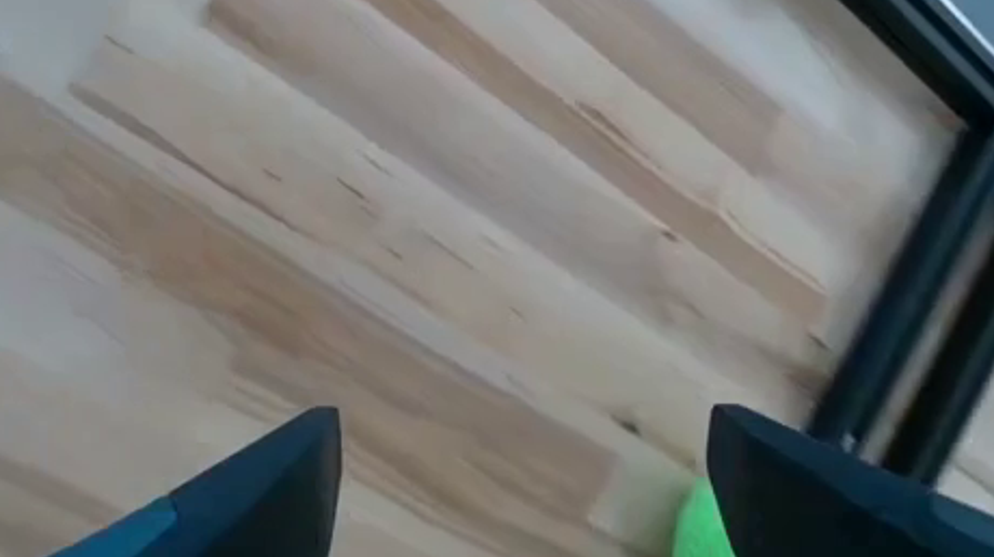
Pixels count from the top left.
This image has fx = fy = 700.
Input: Left or right: where is the black frame rail near (932, 294) relative to the jaws?
Output: right
Input: What advance is still needed to bring the fingertips level with the black frame rail near (932, 294) (cm)?
Output: approx. 24.7 cm
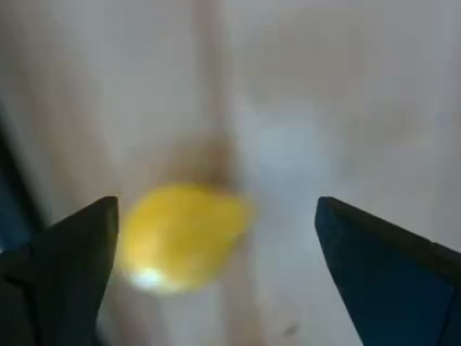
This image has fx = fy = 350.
Input: Left or right: where is the lemon near (181, 233) relative to the jaws?
Output: left
Input: What advance is still needed to bring the fingertips level with the lemon near (181, 233) (cm)?
Output: approx. 3.5 cm
